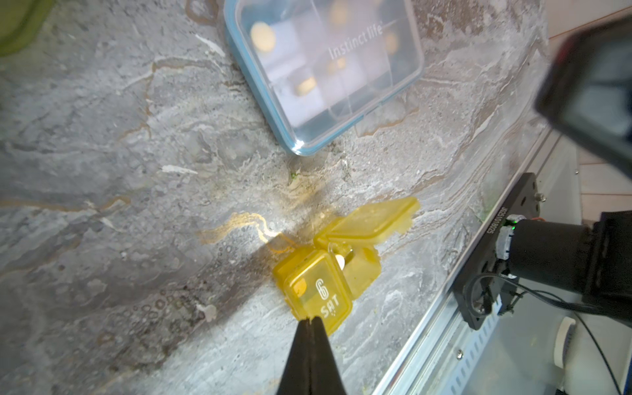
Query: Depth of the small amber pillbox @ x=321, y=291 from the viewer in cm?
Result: 11.1 cm
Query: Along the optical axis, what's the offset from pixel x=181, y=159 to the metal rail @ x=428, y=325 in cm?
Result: 11.0 cm
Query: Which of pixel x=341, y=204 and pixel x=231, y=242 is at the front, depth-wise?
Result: pixel x=231, y=242
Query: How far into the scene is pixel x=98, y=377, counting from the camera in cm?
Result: 8.9 cm
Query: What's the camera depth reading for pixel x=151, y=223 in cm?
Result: 9.4 cm
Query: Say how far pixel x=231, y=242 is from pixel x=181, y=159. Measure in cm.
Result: 4.2 cm
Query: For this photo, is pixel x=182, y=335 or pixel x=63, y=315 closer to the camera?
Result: pixel x=63, y=315
